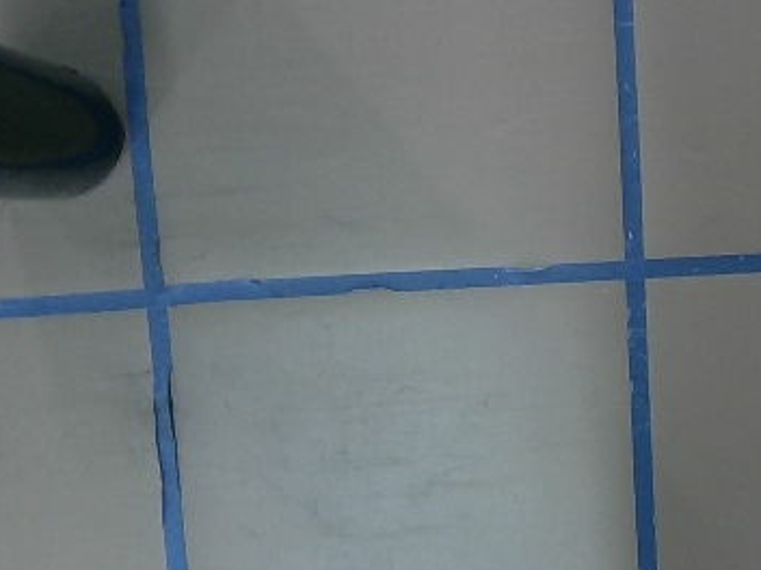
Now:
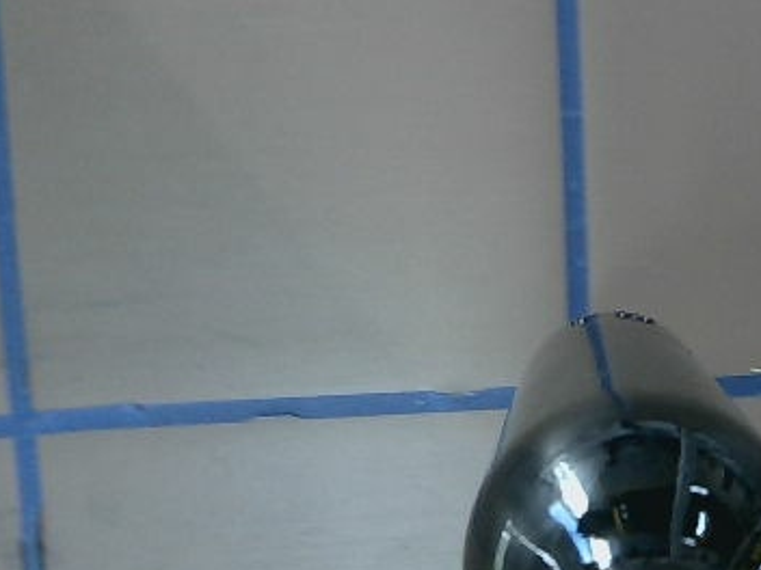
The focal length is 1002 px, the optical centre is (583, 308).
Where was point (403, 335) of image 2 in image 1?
[481, 218]
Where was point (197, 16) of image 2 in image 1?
out of view
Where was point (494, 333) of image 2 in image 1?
[559, 216]
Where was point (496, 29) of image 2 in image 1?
out of view
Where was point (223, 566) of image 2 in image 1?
[327, 421]
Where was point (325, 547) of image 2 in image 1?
[414, 403]
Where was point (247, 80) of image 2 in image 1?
out of view
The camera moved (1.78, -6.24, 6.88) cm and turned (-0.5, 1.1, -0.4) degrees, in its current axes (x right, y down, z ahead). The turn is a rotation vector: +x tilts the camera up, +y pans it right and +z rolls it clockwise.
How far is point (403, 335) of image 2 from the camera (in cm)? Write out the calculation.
In image 1: (481, 218)
Lens distortion: small
Without the rotation = (481, 218) rotated by (0.5, -1.1, 0.4) degrees = (462, 208)
Shift in y = 208 - 335 = -127 px
Pixels from centre = 208 - 308 = -100 px
Depth = (focal length × move down - pixels from centre × move ahead) / shift = (1002 × (-6.24) - (-100) × 6.88) / (-127) = (-6252.48 - (-688)) / (-127) = -5564.48 / (-127) = 43.8 cm
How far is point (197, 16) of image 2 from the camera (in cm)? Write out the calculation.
In image 1: out of view, so can't triangulate
Depth by eye ≈ 42.1 cm
